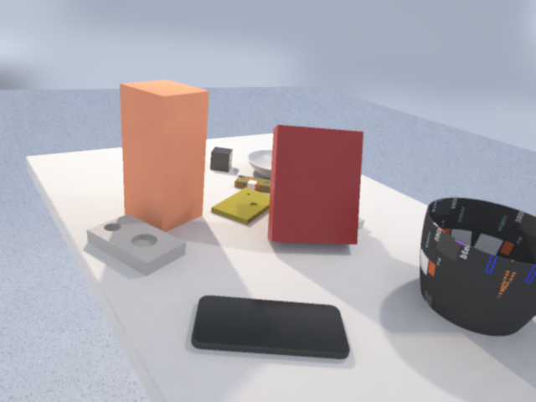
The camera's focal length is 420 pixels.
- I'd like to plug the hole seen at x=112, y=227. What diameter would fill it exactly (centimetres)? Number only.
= 2
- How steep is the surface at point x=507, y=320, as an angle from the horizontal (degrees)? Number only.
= 75
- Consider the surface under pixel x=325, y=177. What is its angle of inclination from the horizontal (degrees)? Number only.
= 66
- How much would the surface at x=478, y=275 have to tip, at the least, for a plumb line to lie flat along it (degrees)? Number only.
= 6
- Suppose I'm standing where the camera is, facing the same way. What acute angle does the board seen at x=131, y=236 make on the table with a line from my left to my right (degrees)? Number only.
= 34
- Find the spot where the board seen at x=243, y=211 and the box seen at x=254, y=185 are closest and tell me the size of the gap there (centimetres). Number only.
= 1
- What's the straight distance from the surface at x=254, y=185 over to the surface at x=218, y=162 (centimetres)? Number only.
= 11
